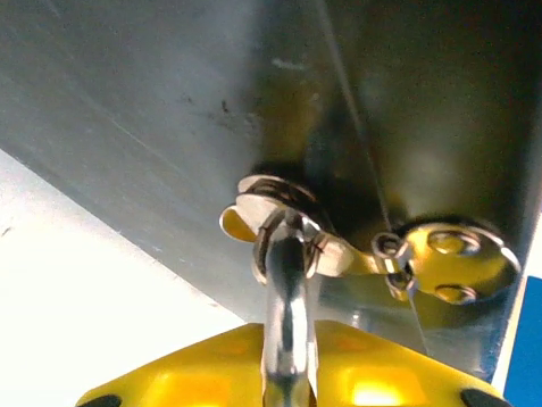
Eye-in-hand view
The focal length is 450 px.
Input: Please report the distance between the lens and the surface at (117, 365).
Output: ~5.7 inches.
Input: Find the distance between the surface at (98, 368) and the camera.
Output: ~5.5 inches.
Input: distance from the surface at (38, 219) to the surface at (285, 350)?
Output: ~3.0 inches.
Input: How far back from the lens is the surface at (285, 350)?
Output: ~2.7 inches.
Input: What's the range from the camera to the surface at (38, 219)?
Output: ~4.4 inches.
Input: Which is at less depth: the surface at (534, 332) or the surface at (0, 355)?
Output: The surface at (0, 355).
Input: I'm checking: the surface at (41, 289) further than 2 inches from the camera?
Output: Yes.
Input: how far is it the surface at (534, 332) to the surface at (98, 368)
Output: ~26.3 inches.
